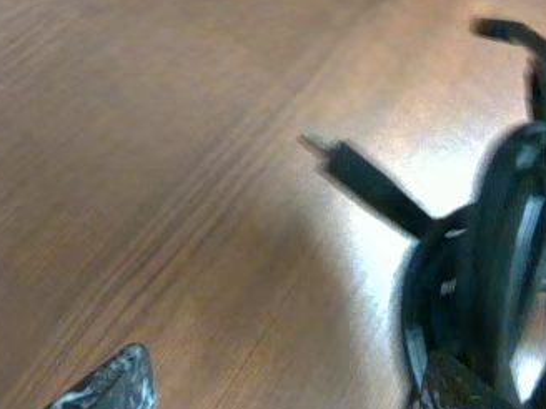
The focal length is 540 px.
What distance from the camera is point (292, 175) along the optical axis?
0.41 meters

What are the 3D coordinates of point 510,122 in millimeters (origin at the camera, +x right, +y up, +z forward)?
(230, 80, 510)

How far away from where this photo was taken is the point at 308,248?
1.301 feet

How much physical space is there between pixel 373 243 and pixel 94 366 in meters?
0.21

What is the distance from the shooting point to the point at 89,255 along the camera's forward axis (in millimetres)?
348

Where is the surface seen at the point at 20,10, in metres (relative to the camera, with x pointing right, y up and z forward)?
(-0.183, 0.141, 0.394)

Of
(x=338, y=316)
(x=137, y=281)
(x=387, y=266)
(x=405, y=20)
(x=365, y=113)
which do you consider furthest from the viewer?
(x=405, y=20)

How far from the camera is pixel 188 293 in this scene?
0.36 m

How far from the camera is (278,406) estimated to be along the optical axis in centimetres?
35.0

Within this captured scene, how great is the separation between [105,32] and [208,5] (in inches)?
3.54

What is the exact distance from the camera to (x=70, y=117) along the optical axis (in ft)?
1.24

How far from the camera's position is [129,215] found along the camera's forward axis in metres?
0.36

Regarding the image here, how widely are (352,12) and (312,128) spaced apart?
5.47 inches

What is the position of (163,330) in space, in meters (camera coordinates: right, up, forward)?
(-0.068, -0.079, 0.346)

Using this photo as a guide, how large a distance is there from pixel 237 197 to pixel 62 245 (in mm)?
120

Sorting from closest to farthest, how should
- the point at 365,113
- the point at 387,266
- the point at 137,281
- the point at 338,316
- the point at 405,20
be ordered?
the point at 137,281 → the point at 338,316 → the point at 387,266 → the point at 365,113 → the point at 405,20

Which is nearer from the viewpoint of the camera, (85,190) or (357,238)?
(85,190)

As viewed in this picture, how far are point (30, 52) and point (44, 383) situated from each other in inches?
8.83

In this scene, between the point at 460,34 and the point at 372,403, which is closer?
the point at 372,403

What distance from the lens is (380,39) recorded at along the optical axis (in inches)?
19.43

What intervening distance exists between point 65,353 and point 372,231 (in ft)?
0.75

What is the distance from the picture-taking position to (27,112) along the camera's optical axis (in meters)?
0.37

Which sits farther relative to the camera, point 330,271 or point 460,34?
point 460,34
